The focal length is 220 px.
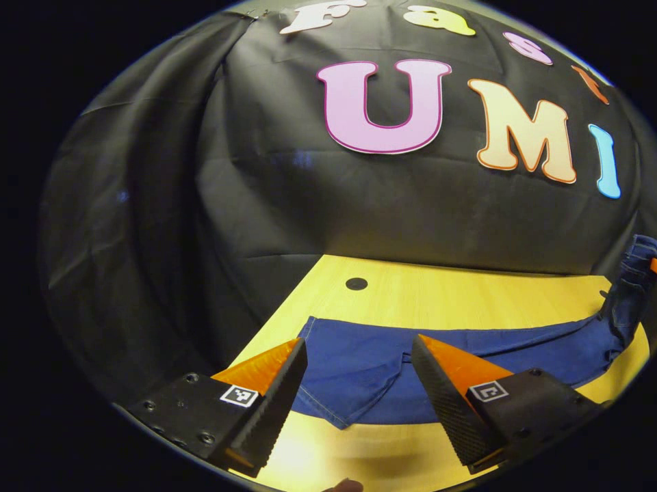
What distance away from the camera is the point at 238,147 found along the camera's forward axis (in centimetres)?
55.9

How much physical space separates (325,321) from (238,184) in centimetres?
51.9

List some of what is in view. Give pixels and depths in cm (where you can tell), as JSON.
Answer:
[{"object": "yellow wooden table", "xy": [440, 300], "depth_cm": 42.2}, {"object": "jeans", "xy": [467, 348]}]

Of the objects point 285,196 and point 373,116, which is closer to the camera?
point 373,116

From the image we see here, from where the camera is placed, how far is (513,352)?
0.227 meters

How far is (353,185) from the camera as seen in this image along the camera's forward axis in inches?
20.50

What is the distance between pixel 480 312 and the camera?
1.170 ft

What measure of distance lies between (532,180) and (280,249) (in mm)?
774

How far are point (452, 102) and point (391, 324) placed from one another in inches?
22.51

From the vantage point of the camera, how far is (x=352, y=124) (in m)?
0.445

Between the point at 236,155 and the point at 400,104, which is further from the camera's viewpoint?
the point at 236,155

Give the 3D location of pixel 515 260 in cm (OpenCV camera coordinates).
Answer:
(52.5, 4.5, 45.2)

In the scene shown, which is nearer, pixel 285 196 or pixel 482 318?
pixel 482 318

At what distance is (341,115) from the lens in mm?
441

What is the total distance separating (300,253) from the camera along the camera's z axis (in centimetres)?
68.4

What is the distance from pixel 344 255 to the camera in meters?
0.632

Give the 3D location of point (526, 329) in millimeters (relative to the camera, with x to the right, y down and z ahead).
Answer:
(377, 185, 263)

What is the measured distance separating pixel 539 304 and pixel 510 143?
0.453m
